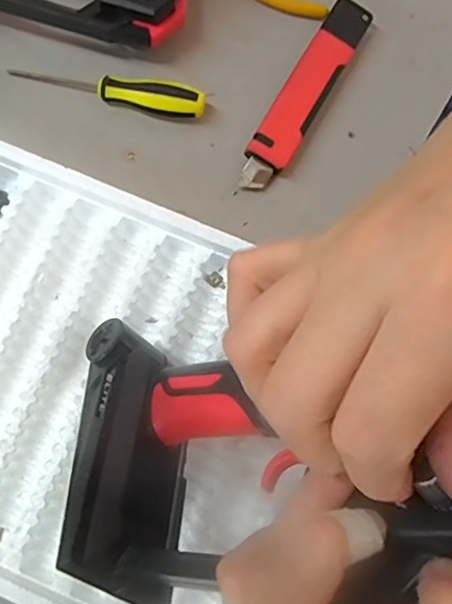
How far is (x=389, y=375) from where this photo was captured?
0.140 meters

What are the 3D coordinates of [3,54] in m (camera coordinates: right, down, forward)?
(-0.174, -0.195, 0.414)

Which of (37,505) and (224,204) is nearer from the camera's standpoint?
(37,505)

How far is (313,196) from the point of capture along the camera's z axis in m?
0.435

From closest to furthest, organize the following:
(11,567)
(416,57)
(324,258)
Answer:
(324,258), (11,567), (416,57)

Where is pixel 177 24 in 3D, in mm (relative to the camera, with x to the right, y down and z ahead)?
(-36, -202, 397)

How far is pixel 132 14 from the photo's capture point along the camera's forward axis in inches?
15.21

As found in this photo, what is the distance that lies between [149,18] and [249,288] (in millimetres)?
290

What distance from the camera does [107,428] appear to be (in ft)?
0.905

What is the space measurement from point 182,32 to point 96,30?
76 millimetres

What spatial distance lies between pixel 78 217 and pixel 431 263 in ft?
0.981

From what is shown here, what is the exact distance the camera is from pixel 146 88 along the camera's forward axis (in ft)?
1.339

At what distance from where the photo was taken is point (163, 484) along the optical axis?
27.7cm

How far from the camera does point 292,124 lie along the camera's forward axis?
0.415 meters

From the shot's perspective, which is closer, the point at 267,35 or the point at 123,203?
the point at 123,203

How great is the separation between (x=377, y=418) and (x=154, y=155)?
32.4 centimetres

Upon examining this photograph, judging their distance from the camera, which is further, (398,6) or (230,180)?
(398,6)

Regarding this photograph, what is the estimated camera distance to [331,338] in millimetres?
150

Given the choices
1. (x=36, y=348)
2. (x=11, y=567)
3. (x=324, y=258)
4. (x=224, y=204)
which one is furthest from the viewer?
(x=224, y=204)

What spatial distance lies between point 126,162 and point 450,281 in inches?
12.64

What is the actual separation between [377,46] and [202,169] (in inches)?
7.05

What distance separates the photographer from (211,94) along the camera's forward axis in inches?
17.05

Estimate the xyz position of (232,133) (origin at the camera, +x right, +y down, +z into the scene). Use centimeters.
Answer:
(0.4, -13.0, 43.1)
